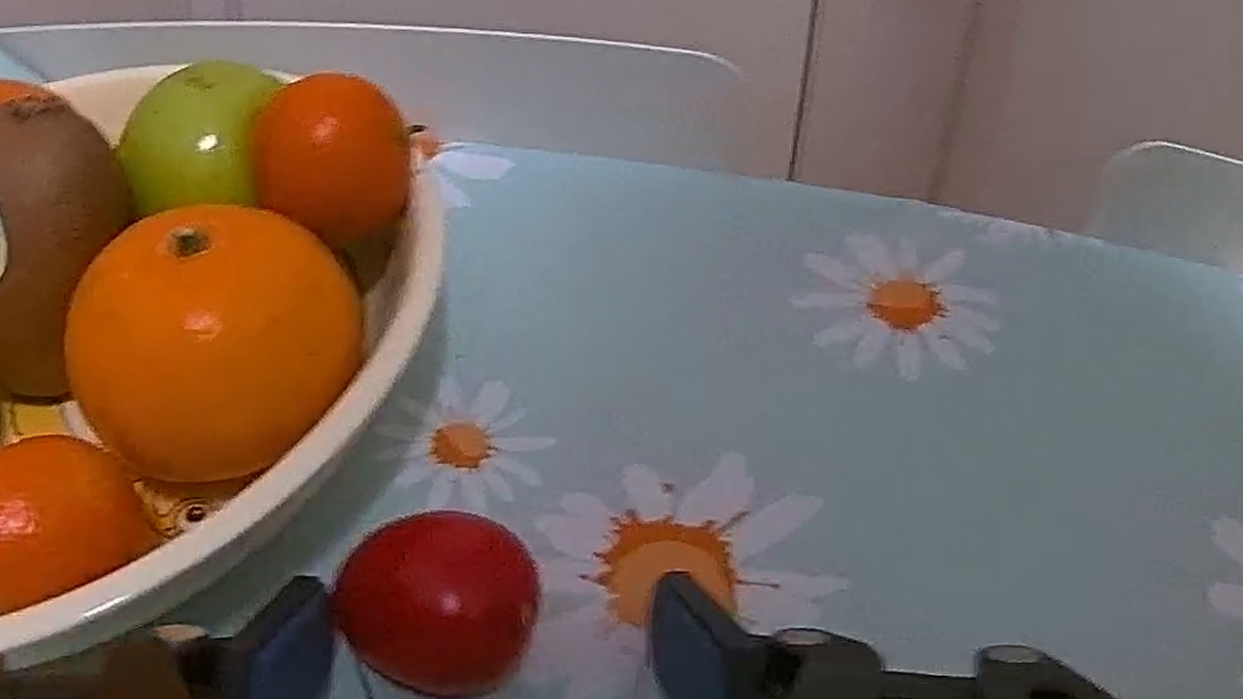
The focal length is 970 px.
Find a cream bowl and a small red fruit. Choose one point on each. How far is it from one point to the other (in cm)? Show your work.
Cream bowl: pixel (375, 376), depth ≈ 16.2 cm
Small red fruit: pixel (439, 600), depth ≈ 14.6 cm
Gap across the image ≈ 3.6 cm
Depth gap = 16.2 − 14.6 = 1.6 cm
Total distance = √(gap across the image² + depth gap²) = √(3.6² + 1.6²) = 3.9 cm
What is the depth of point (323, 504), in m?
0.19
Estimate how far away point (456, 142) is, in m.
0.28
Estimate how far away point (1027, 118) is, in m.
0.80
